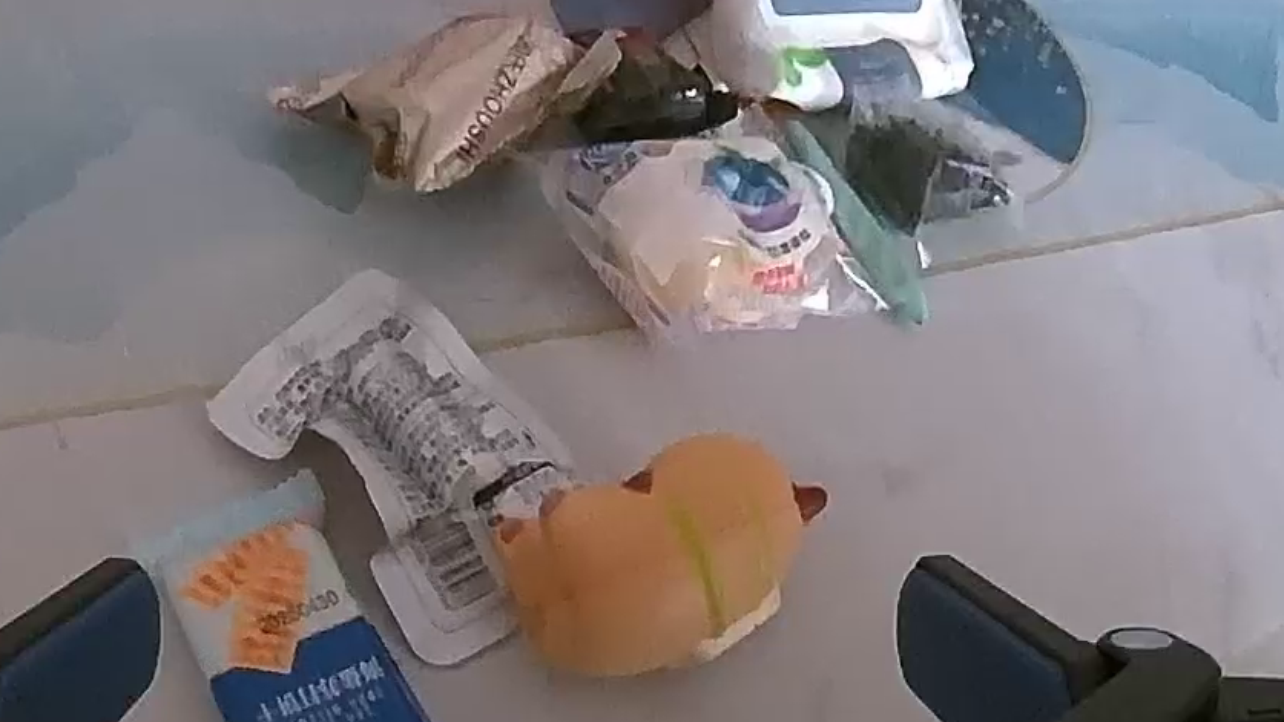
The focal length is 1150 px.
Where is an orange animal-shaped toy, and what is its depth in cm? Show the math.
Pixel: (666, 555)
Opposite edges: (635, 475), (713, 655)
Apparent span = √((713 - 635)² + (655 - 475)²) = 196 px
True span ≈ 4.5 cm
Depth = focal length × true span / apparent span = 1150 × 4.5 / 196 = 26.4 cm
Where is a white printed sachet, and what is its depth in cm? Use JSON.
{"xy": [398, 440], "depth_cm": 28.8}
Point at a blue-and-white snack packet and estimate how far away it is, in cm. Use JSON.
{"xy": [321, 670], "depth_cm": 24.4}
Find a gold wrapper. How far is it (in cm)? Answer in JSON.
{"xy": [451, 103], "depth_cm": 33.2}
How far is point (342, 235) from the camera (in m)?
0.354
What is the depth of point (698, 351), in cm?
33.9
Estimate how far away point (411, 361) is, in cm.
30.4
